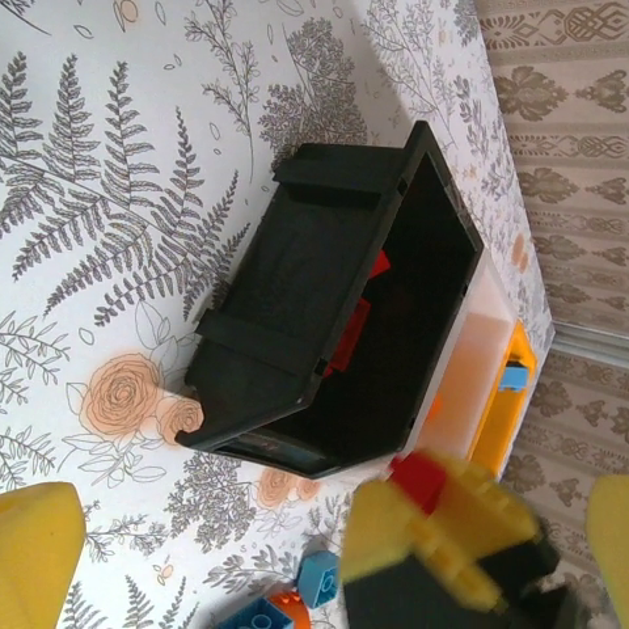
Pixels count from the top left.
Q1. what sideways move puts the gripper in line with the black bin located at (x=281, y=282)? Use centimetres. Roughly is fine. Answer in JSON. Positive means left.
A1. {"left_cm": 2}

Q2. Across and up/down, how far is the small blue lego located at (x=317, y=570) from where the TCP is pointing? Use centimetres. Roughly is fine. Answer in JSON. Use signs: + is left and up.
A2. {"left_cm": 1, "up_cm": -27}

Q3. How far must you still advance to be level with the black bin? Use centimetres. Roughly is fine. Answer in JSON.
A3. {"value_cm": 16}

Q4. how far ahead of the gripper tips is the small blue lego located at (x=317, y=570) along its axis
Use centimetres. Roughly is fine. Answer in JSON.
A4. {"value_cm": 19}

